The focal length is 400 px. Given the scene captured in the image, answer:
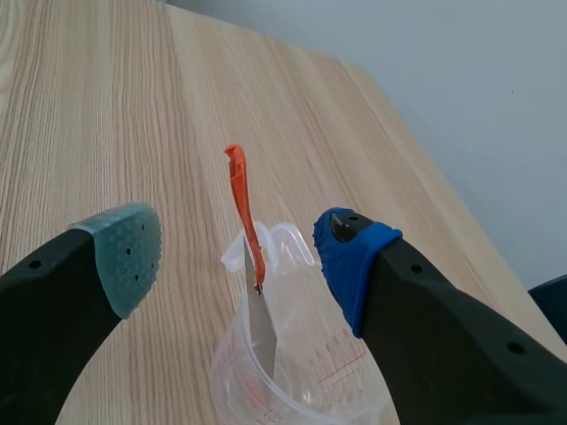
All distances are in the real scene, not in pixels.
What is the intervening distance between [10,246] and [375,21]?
0.889m

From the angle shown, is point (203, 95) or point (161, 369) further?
point (203, 95)

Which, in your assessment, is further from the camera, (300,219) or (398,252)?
(300,219)

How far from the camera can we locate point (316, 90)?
0.620 meters

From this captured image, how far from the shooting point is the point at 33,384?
0.086 metres

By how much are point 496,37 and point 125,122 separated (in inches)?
30.97

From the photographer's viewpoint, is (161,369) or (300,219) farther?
(300,219)

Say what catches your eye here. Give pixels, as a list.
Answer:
- orange clip (241, 208)

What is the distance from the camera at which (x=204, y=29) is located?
59.3 centimetres

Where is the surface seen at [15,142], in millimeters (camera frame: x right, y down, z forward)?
(-215, -57, 312)

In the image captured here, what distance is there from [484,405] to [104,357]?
229 mm

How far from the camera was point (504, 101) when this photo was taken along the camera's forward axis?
870 millimetres

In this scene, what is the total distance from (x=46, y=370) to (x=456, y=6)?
3.170 ft

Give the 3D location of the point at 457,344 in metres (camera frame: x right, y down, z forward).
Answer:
(0.032, 0.025, 0.074)

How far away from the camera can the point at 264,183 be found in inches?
16.33

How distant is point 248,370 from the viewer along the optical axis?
0.613 feet

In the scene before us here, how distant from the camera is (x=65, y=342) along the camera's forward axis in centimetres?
9.6

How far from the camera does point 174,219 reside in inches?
13.05
